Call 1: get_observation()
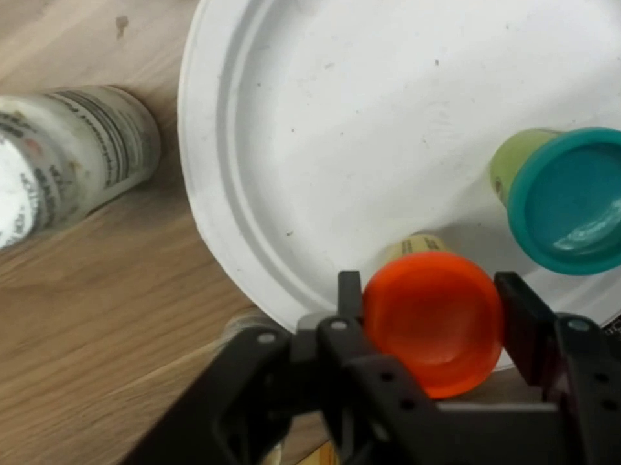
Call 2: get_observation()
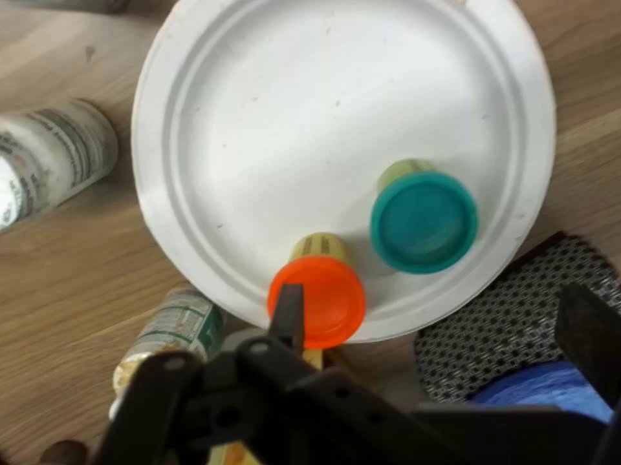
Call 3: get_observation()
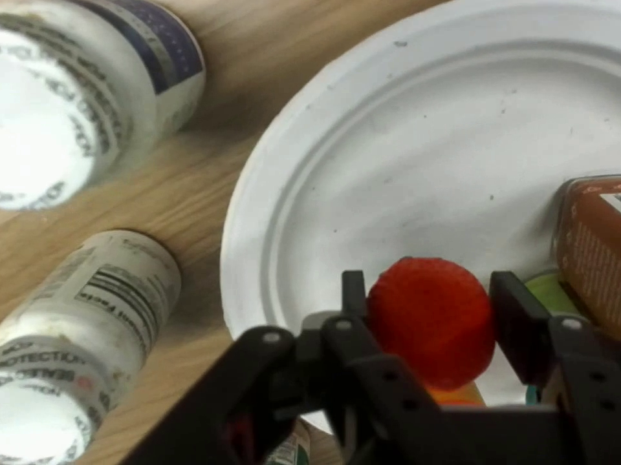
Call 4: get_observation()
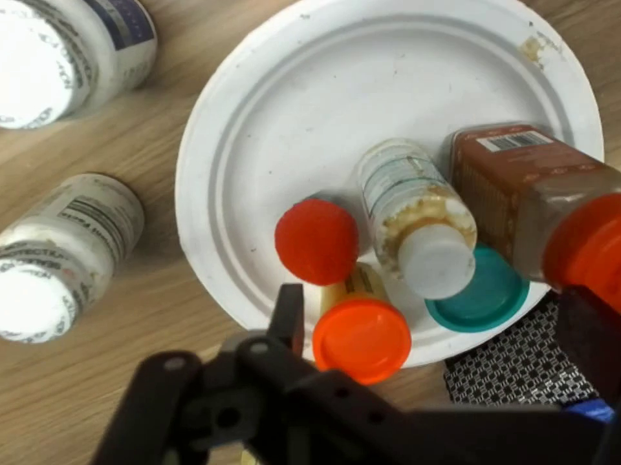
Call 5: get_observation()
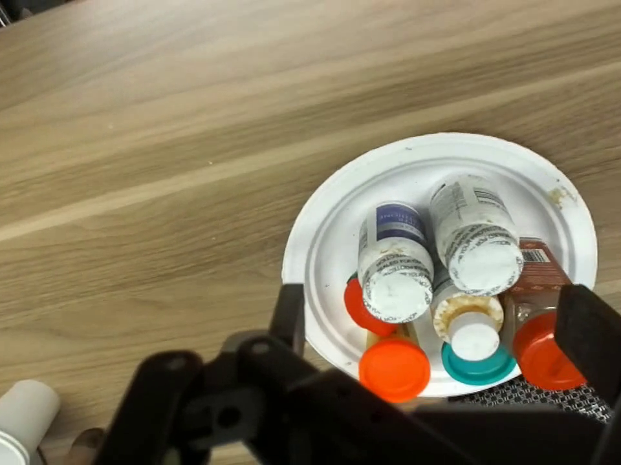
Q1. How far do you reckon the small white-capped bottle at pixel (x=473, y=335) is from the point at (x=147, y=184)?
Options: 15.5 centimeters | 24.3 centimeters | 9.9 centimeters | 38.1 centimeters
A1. 24.3 centimeters

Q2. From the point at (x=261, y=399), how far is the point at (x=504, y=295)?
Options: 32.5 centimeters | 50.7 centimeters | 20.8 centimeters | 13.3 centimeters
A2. 20.8 centimeters

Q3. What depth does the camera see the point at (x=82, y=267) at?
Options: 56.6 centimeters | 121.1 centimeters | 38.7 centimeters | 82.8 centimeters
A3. 38.7 centimeters

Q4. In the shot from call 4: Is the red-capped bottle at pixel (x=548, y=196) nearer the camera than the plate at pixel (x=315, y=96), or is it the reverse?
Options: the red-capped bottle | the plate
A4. the red-capped bottle

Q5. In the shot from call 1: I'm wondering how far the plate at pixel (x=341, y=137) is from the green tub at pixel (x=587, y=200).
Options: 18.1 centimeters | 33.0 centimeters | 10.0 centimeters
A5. 10.0 centimeters

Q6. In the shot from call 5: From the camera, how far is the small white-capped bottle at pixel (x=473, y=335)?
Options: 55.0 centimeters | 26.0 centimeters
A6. 26.0 centimeters

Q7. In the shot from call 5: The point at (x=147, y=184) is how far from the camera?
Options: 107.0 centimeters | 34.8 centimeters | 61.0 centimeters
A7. 34.8 centimeters

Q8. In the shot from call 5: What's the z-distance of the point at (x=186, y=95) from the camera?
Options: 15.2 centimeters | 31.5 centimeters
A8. 31.5 centimeters

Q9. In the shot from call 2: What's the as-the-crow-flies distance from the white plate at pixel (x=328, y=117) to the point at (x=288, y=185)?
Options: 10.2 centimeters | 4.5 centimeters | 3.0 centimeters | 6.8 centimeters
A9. 4.5 centimeters

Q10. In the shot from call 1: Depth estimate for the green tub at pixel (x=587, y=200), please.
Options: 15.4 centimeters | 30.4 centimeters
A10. 15.4 centimeters

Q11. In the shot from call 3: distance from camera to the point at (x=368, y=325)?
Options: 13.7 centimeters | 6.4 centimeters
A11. 13.7 centimeters

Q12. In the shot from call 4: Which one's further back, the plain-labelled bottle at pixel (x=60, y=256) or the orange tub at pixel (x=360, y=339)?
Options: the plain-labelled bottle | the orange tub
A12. the orange tub

